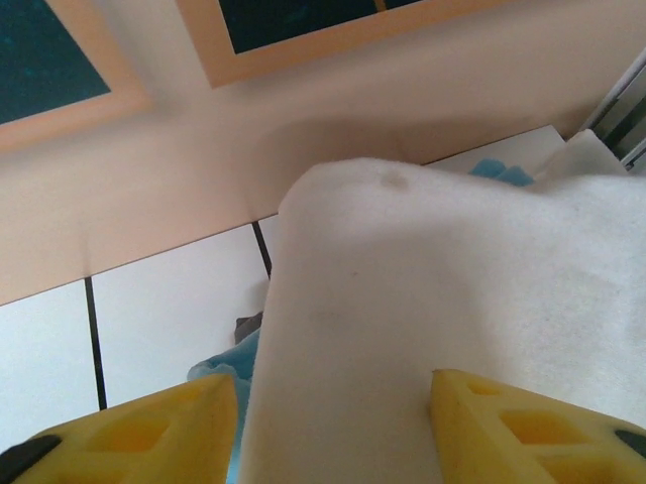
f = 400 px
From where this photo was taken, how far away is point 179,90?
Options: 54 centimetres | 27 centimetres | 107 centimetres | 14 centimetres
14 centimetres
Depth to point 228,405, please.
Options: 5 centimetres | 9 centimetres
9 centimetres
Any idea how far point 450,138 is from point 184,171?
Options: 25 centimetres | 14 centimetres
14 centimetres
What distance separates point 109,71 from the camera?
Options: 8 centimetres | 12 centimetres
12 centimetres
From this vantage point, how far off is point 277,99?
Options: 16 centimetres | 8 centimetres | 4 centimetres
16 centimetres
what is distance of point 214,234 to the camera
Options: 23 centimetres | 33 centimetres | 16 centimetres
23 centimetres
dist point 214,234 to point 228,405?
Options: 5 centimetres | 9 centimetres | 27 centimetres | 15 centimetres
15 centimetres
